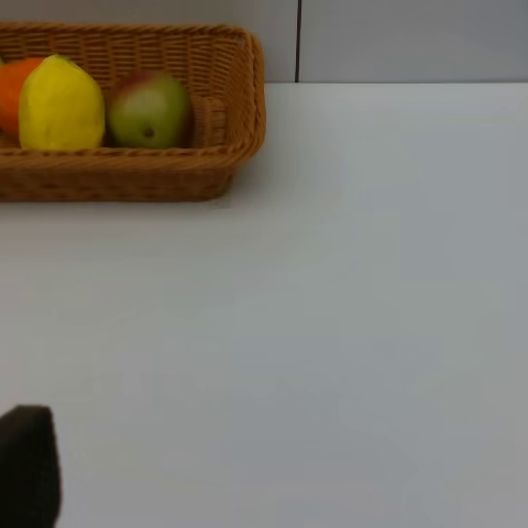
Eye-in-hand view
I'm curious how wide the lemon is.
1. 0.04 metres
2. 0.06 metres
3. 0.03 metres
2
Depth to the lemon, please.
1. 0.76 metres
2. 0.51 metres
2
What's the distance from my viewpoint to the tan basket?
1. 0.64 metres
2. 0.32 metres
1
